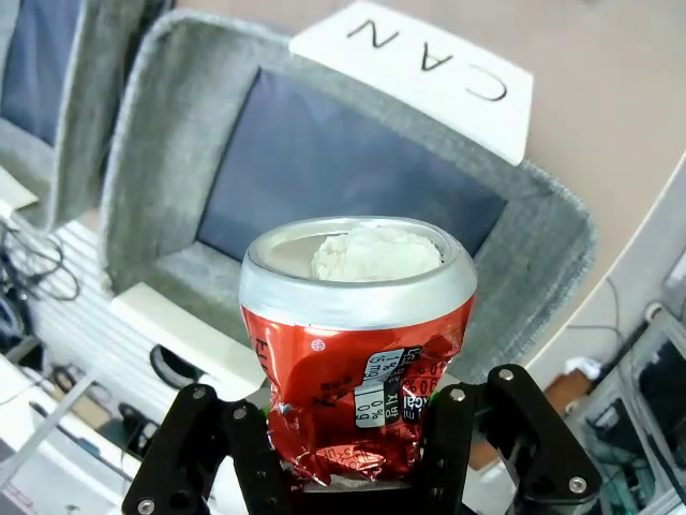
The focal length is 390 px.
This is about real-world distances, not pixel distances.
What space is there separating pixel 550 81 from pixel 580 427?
1.260 metres

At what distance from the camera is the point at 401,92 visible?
6.71 inches

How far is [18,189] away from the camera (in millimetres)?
291

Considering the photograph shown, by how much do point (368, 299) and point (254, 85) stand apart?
0.243 meters

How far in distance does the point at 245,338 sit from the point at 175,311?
6.2 cm

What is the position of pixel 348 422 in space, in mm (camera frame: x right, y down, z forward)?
(1, 42, 98)

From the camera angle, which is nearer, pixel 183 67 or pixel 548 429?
pixel 548 429

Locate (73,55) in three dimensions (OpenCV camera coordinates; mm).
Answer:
(-179, -139, 189)

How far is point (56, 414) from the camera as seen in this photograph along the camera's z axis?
23.45 inches

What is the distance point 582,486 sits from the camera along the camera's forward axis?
0.222ft

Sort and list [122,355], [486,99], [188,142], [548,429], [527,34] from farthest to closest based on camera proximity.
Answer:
1. [122,355]
2. [188,142]
3. [527,34]
4. [486,99]
5. [548,429]

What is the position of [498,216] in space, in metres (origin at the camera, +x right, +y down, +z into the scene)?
(0.116, -0.036, 0.275)

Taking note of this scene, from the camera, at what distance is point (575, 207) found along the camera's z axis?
0.174 metres

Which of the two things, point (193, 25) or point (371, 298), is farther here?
point (193, 25)

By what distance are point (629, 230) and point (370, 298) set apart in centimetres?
29.4

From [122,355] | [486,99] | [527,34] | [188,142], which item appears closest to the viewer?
[486,99]

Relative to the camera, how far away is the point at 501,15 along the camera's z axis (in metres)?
0.222

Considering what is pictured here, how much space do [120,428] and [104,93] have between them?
0.716m

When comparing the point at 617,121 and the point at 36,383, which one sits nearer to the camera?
the point at 617,121

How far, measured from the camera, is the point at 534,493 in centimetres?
7.2

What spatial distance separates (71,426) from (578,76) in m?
0.994

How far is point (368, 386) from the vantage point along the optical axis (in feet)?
0.315

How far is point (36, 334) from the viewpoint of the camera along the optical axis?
2.301 ft
